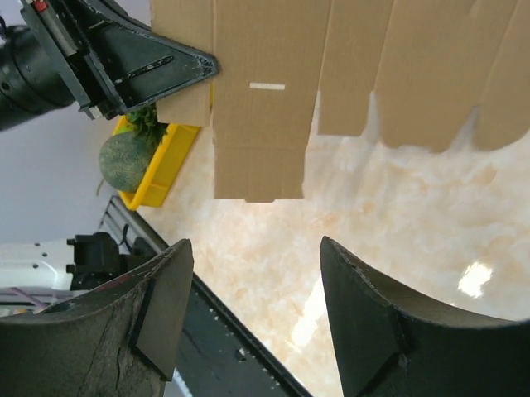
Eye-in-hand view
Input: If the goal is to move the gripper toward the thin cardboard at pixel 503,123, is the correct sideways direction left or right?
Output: Right.
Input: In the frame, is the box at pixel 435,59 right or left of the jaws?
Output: Right.
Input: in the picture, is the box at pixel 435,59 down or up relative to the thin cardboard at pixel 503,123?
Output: Up.
